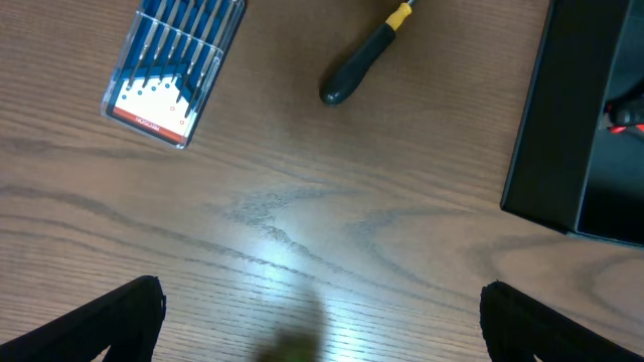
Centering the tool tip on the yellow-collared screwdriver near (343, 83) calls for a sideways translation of 0.6 inches to the right.
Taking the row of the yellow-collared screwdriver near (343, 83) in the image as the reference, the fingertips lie below it.
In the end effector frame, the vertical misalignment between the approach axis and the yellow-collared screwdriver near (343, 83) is 1.1 inches up.
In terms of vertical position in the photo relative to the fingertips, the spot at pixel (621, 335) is further down.
